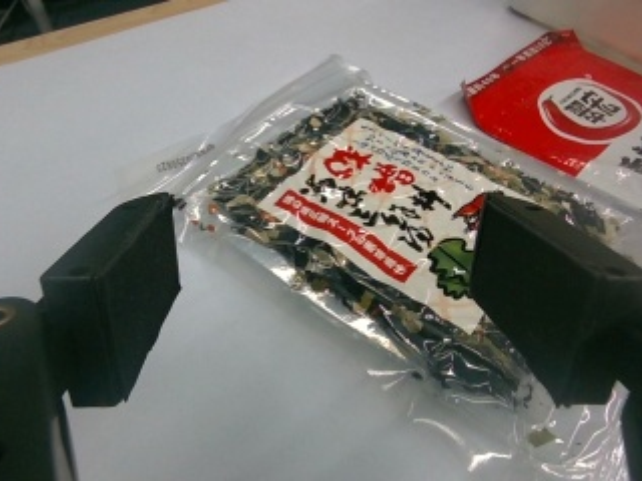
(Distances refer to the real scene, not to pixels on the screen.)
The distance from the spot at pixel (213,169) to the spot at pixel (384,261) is 0.110 metres.
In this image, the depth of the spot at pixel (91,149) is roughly 0.262 metres.
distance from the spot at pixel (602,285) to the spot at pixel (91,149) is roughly 0.274 metres
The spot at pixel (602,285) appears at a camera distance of 0.075 metres.
